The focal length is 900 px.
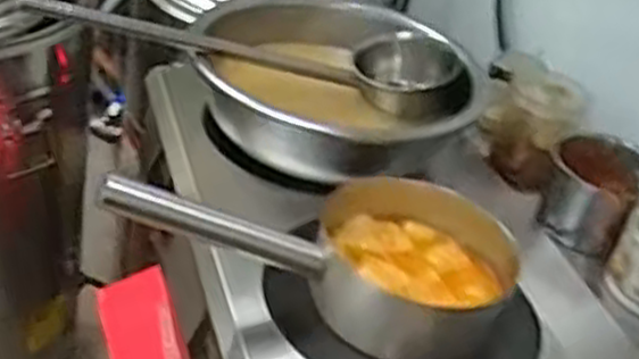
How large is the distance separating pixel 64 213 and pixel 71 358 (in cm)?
32.8

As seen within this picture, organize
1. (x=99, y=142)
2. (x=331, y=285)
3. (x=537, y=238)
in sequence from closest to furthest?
1. (x=331, y=285)
2. (x=537, y=238)
3. (x=99, y=142)

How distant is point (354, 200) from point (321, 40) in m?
0.346

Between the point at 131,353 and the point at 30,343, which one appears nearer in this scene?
the point at 131,353

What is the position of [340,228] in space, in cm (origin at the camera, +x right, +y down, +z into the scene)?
(2.3, 5.6, 103.4)

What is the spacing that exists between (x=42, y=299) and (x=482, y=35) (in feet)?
2.982

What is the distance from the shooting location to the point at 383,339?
3.076 feet

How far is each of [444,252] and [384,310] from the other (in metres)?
0.112

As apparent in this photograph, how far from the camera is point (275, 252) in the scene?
0.905 metres

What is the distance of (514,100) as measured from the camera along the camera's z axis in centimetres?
121.3

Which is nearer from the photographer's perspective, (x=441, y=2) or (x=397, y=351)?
(x=397, y=351)

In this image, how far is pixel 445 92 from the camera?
117.8 cm

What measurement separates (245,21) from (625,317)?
0.626 metres

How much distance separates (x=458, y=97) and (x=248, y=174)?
0.951 feet

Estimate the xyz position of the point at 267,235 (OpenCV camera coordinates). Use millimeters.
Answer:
(-52, 55, 892)

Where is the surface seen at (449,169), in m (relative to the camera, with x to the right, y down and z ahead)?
(0.185, -0.015, 1.316)

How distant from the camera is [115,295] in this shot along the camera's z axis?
1335 millimetres

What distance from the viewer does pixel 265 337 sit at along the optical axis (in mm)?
972

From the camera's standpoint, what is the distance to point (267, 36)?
1.273 metres

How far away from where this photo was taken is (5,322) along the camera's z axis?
5.099ft

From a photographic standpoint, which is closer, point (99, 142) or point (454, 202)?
point (454, 202)

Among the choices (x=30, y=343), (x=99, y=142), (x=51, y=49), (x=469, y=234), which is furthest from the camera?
(x=99, y=142)

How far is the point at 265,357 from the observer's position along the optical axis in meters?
0.976
